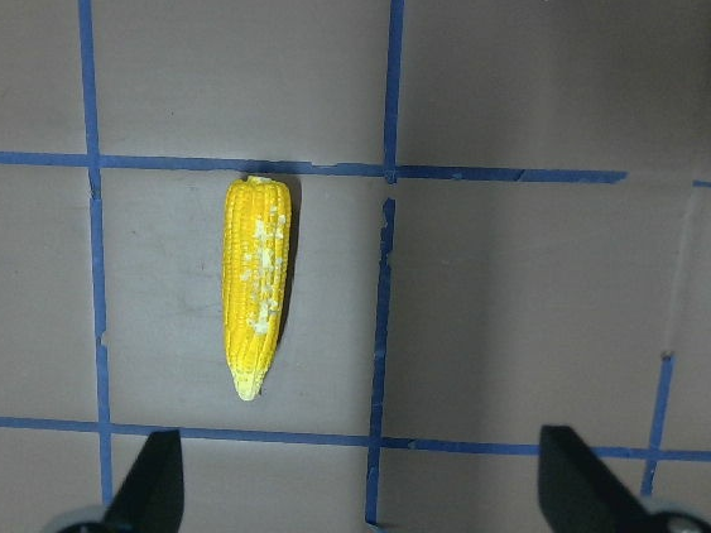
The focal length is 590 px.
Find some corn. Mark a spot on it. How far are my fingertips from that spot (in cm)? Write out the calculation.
Where the fingertips would meet: pixel (355, 442), depth ≈ 16.0 cm
Corn: pixel (258, 203), depth ≈ 43.1 cm
Ahead = object depth − fingertip depth = 43.1 − 16.0 = 27.1 cm
Right of the fingertips ≈ -5.1 cm
Down from the fingertips ≈ -7.8 cm
Distance = √(ahead² + right² + down²) = √(27.1² + (-5.1)² + (-7.8)²) = 28.7 cm
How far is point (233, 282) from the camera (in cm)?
44.3
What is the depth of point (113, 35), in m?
0.453
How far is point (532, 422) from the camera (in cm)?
50.5
